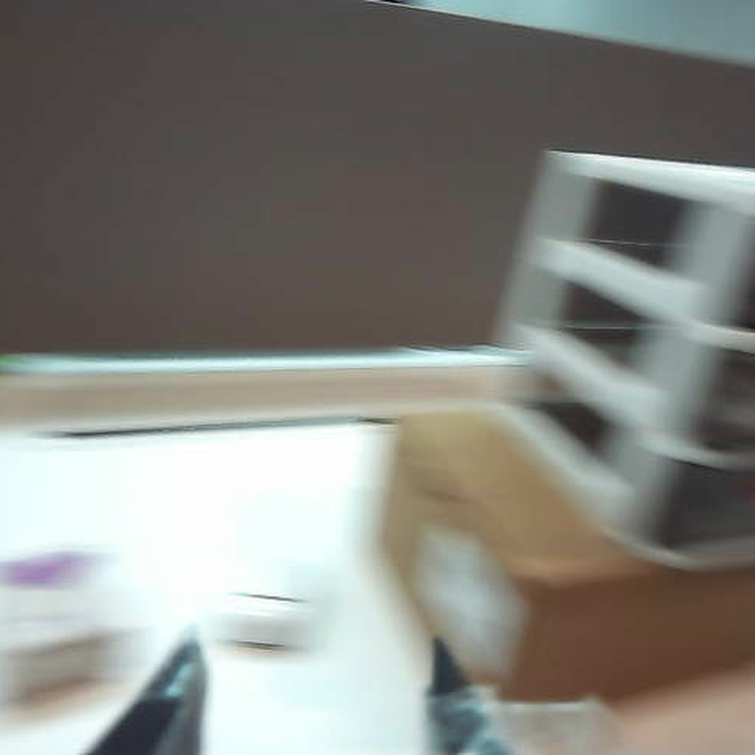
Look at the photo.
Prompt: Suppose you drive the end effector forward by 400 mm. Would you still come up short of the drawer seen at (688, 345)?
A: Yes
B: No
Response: B

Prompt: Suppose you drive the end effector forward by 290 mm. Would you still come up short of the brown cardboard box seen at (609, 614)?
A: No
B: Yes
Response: A

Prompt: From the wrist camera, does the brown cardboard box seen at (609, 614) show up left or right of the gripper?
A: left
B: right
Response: B

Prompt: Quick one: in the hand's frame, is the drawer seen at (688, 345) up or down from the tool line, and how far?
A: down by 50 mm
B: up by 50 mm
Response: A

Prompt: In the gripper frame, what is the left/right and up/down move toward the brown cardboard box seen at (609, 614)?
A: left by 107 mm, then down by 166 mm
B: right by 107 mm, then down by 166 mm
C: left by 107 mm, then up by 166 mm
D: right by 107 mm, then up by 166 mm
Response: B

